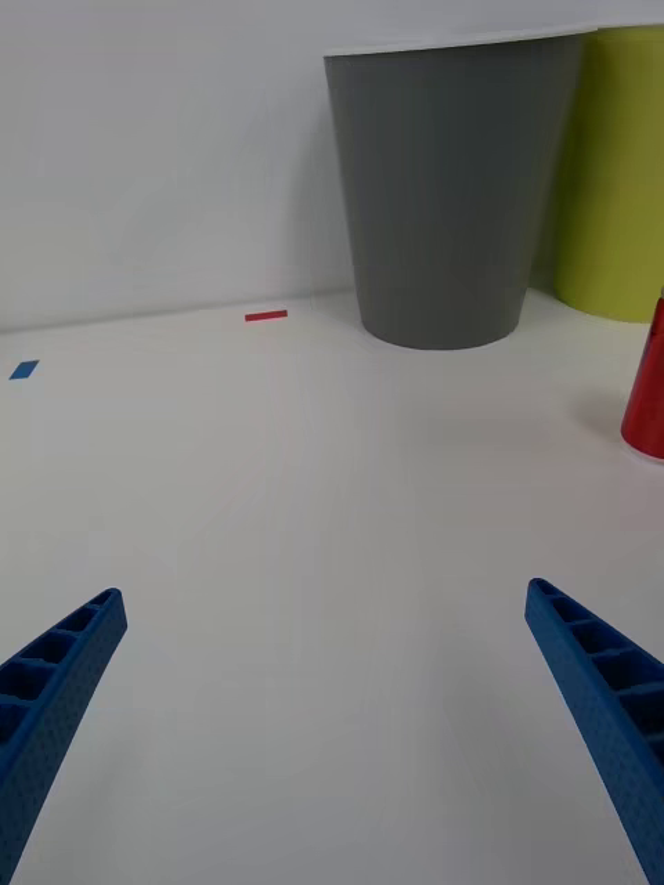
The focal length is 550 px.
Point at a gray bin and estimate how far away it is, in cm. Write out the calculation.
Position in the image: (450, 194)
Opposite edges: (453, 46), (479, 345)
Apparent size = sqrt((479 - 453)^2 + (345 - 46)^2) = 300 px
Real size: about 22.8 cm
Depth = focal length * real size / apparent size = 550 * 22.8 / 300 = 41.8 cm
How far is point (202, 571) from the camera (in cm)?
29.8
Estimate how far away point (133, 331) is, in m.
0.575
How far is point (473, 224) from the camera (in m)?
0.418
